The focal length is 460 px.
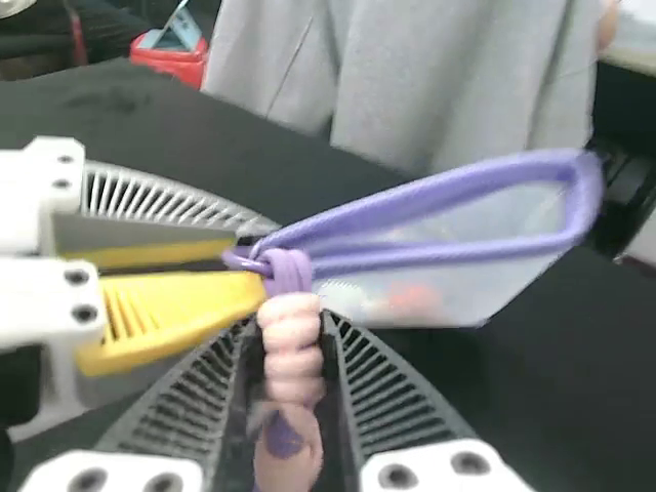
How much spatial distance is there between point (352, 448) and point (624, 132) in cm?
155.5

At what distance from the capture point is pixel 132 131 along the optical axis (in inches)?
19.58

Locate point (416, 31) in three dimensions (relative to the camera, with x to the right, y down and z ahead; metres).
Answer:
(0.117, -0.256, 0.580)

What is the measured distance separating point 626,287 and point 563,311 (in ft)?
0.21

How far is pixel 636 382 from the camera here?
288 millimetres

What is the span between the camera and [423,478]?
75mm

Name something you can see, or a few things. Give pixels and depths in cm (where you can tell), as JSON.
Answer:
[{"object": "pouch", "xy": [441, 246]}, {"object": "charm", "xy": [290, 349], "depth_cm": 12.1}]

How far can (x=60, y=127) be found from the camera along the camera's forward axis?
49.9cm

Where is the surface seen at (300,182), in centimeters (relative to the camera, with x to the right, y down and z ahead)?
(-2.0, -5.2, 43.8)

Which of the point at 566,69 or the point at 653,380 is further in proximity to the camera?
the point at 566,69

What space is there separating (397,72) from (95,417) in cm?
52.5

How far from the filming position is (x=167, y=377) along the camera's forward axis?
9.9 cm

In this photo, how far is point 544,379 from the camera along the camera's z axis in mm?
287

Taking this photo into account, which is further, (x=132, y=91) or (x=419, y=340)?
(x=132, y=91)

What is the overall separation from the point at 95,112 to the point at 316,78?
12.75 inches

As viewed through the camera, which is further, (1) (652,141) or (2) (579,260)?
(1) (652,141)

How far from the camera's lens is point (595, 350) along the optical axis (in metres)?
0.31

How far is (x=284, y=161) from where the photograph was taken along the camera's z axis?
46.6 cm
